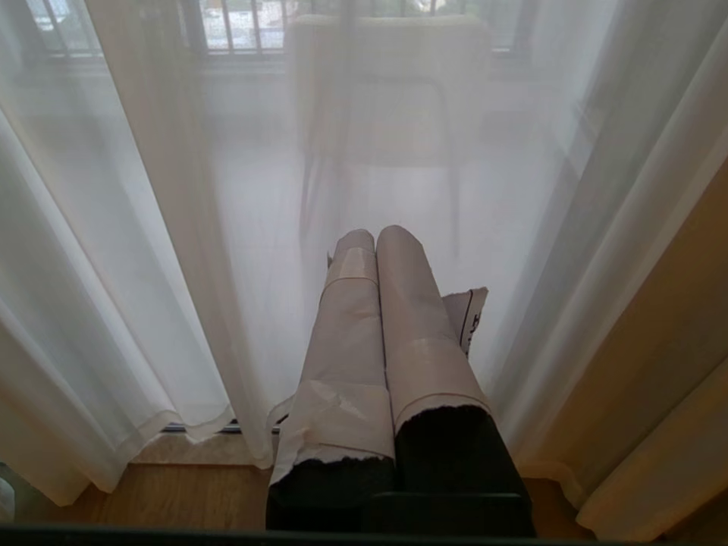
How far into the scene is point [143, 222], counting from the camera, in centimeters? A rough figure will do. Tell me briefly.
The distance between the lens and point [143, 222] is 69 centimeters.
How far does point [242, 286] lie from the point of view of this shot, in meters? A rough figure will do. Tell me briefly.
The camera is separated from point [242, 286] by 0.78 meters.
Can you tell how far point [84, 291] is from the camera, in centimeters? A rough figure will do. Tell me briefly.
The depth of point [84, 291] is 78 centimeters.
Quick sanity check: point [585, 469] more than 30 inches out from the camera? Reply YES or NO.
YES
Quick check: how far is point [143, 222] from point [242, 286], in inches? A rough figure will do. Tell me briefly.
The actual distance between point [143, 222] and point [242, 286] is close to 7 inches.
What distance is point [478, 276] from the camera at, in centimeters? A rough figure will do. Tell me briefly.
Measured from the camera, point [478, 276] is 91 centimeters away.
